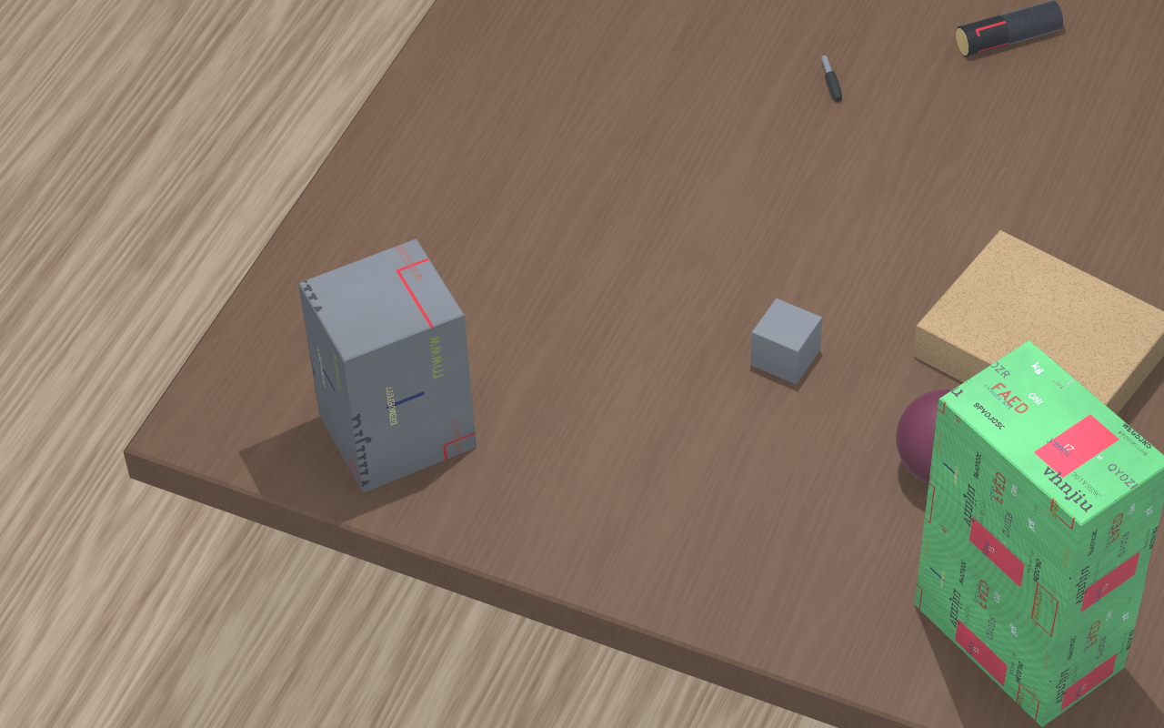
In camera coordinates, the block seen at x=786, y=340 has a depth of 1.60 meters.
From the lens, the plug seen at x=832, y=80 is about 1.78 meters away.
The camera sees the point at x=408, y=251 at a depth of 1.54 meters.
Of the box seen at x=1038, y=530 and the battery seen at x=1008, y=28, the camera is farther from the battery.
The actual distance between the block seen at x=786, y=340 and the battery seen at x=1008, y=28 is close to 0.33 meters.
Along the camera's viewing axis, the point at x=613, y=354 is 1.64 meters out.
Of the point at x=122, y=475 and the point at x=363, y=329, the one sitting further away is the point at x=122, y=475.
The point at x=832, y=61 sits 1.80 meters from the camera.
